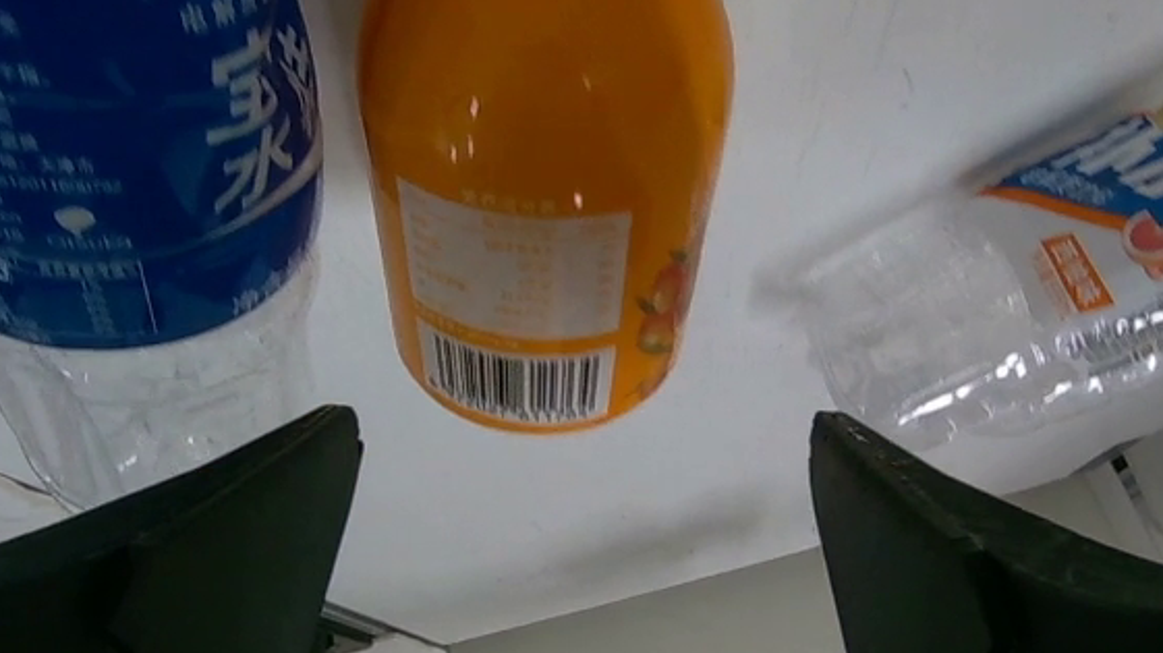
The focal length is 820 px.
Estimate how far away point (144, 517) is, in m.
0.092
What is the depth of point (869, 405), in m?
0.279
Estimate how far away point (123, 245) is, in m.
0.103
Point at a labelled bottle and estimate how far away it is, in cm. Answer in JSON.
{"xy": [142, 121], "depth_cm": 8.9}
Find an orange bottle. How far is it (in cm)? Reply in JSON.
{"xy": [548, 57], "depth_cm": 11.0}
